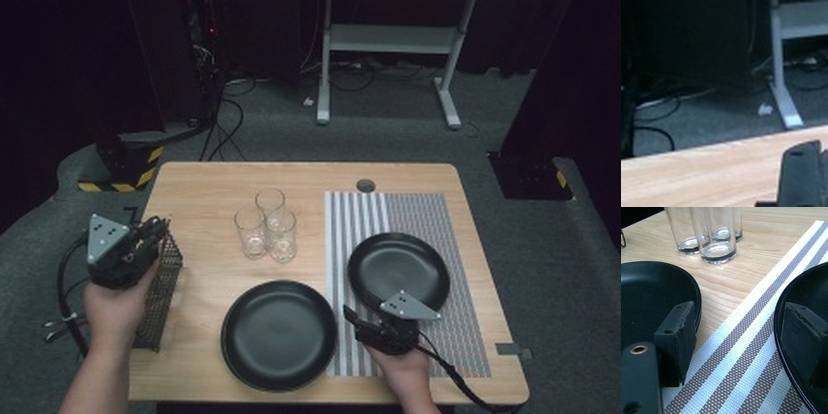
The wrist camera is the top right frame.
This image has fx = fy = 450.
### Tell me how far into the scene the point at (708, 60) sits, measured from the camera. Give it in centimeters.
Approximately 183.4 cm.

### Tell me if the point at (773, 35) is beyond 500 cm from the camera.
No.

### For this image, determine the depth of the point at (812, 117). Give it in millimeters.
Approximately 1771 mm.

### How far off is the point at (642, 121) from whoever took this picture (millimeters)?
Approximately 1888 mm.

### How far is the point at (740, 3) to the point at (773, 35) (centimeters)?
Approximately 29.6 cm.

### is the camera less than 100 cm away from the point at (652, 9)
No.

